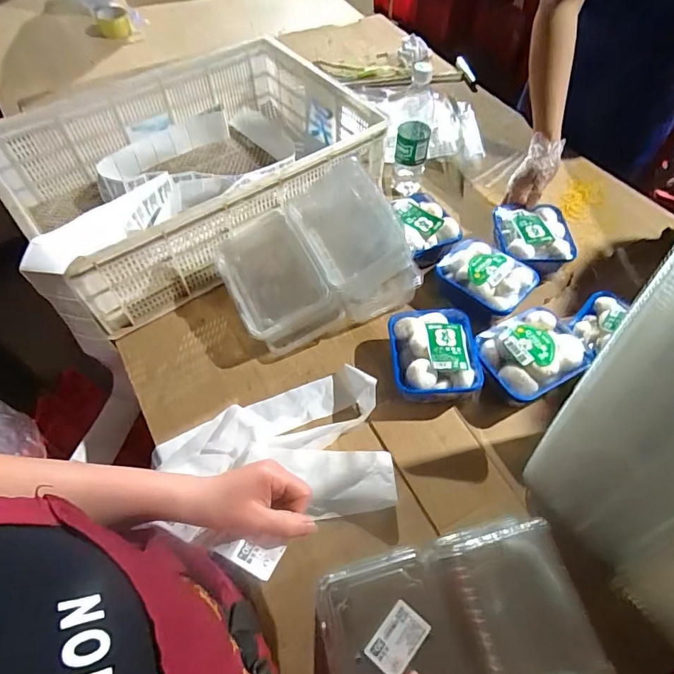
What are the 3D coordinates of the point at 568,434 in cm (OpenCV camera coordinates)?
(25.8, 10.9, 46.9)

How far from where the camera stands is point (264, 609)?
460mm

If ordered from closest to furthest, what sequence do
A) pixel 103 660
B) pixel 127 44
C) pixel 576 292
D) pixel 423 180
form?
pixel 103 660
pixel 576 292
pixel 423 180
pixel 127 44

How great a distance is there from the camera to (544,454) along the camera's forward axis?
0.513 m

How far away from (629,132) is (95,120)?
3.819 ft

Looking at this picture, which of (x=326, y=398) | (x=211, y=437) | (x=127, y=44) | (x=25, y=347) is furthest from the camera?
(x=25, y=347)

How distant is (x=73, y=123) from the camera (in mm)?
827

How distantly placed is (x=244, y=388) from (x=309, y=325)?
0.140 meters

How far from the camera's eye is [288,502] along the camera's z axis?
0.378 metres

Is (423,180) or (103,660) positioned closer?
(103,660)

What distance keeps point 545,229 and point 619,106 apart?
1.708ft

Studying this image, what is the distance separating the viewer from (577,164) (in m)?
0.978

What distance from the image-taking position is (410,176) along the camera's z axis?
91.8cm

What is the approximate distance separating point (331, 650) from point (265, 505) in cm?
19.9

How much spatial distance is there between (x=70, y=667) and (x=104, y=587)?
33 millimetres

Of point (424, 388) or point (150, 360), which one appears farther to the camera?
point (150, 360)

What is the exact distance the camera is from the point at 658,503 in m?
0.389

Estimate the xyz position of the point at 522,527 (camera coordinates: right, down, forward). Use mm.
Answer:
(198, 205, 445)

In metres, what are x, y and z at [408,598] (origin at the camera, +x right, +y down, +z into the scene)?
(0.075, 0.275, 0.435)

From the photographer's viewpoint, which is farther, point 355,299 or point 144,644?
point 355,299

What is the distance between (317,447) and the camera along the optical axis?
568mm

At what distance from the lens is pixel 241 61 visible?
3.221 feet

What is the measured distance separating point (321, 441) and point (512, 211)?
56.8 cm
